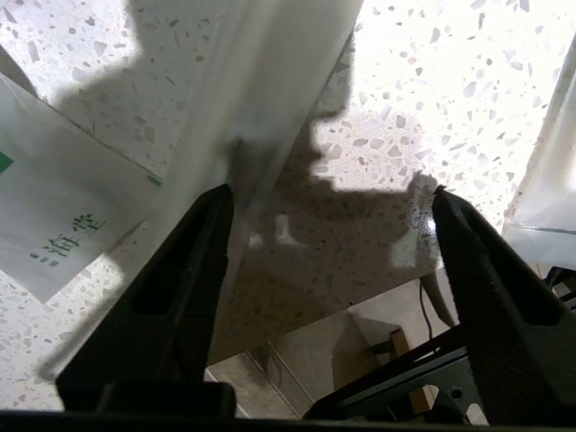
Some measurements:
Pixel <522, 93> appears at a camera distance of 12.4 centimeters.
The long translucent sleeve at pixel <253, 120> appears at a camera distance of 13.0 centimeters.
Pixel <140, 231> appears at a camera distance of 14.8 centimeters.
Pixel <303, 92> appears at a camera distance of 12.6 centimeters.
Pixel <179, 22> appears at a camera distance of 11.8 centimeters.
